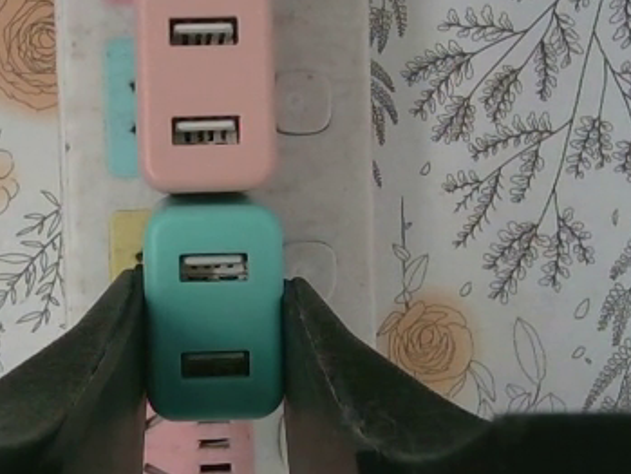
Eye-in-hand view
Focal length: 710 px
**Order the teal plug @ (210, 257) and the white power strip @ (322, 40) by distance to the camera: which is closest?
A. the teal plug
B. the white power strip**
A

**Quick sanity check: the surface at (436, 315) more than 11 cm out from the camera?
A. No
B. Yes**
B

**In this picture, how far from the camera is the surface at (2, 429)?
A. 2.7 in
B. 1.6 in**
A

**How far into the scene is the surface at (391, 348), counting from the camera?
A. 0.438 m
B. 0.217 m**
B

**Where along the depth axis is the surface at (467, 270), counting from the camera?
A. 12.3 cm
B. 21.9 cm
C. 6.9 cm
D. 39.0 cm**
B

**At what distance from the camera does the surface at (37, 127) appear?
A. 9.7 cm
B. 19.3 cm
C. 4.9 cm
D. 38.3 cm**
B

